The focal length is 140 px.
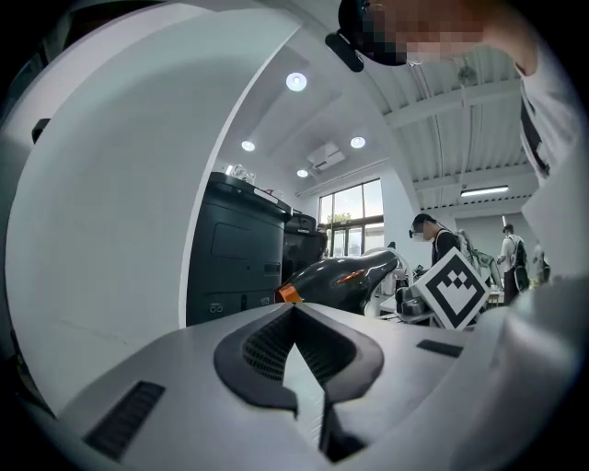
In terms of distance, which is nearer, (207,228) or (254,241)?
(207,228)

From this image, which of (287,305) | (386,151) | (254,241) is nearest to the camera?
(287,305)

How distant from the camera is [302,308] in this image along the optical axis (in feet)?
0.32

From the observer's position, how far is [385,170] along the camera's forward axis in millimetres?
4960

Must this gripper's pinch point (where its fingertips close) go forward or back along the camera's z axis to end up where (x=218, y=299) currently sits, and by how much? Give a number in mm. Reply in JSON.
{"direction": "forward", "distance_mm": 329}

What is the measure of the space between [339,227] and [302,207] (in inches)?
104.36

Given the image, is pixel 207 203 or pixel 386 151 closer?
pixel 207 203

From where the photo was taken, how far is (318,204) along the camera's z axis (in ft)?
25.80

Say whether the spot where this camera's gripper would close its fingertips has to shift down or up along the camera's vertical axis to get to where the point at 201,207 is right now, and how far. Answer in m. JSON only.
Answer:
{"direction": "up", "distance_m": 0.152}

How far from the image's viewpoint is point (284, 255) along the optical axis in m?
1.17

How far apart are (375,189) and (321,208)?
307.6 centimetres

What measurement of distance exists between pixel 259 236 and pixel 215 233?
192 millimetres

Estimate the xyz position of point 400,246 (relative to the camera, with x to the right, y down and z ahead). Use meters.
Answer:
(3.735, 0.374, 4.256)

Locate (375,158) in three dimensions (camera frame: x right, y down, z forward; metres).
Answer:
(3.207, -3.105, 4.760)

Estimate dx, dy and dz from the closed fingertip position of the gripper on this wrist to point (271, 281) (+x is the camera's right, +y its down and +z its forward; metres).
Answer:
(-0.122, 0.169, 0.546)

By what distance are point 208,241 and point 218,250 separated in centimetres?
4.8

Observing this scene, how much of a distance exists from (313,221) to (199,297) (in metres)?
1.01

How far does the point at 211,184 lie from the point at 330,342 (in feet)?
1.77

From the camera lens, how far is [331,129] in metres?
4.33

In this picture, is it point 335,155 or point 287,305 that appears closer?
point 287,305

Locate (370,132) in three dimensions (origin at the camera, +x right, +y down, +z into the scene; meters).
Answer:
(2.759, -3.785, 4.083)

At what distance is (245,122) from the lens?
430.1 cm

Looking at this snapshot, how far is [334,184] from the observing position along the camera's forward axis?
21.970 ft

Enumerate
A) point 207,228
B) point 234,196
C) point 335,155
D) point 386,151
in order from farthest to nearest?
point 335,155 > point 386,151 > point 234,196 > point 207,228

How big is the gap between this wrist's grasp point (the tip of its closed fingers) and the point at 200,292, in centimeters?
45.9

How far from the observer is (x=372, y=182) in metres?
5.53

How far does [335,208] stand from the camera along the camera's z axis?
699.1 centimetres
